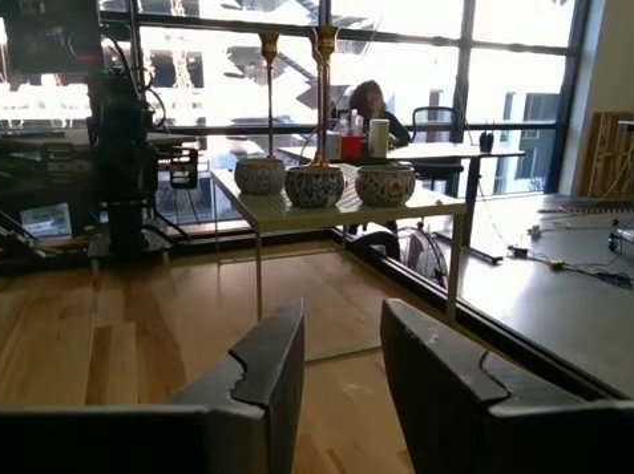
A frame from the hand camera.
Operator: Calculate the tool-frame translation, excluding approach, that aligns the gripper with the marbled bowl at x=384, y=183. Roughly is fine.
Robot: 6 centimetres right, 4 centimetres down
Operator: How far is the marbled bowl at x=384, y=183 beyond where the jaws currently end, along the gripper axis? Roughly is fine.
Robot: 32 centimetres
